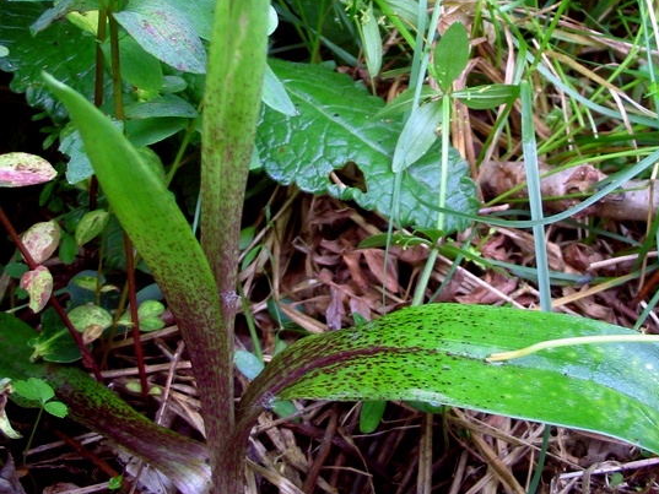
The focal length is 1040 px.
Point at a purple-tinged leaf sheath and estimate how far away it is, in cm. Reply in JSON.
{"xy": [163, 256], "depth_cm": 18.8}
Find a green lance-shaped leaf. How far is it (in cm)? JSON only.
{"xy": [504, 389], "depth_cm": 19.2}
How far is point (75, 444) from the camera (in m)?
0.228
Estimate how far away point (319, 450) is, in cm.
24.2
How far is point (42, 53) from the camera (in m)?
0.253
